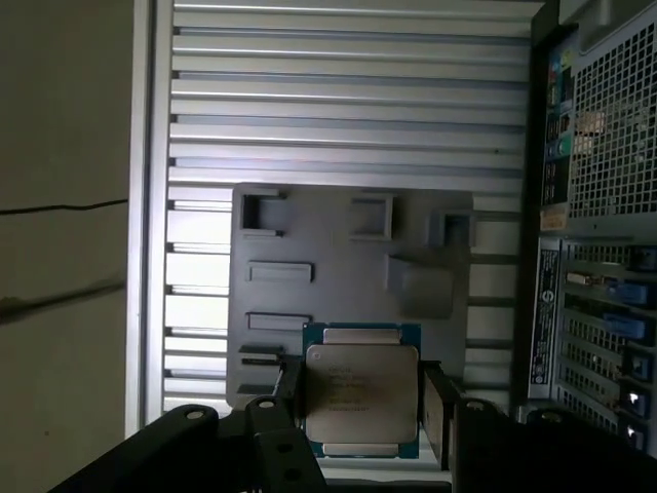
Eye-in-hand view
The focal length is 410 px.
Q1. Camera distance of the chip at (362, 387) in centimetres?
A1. 15.5 centimeters.

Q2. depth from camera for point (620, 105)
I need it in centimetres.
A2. Roughly 25.7 centimeters from the viewpoint.

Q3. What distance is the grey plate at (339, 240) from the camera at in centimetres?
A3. Approximately 36.8 centimeters.

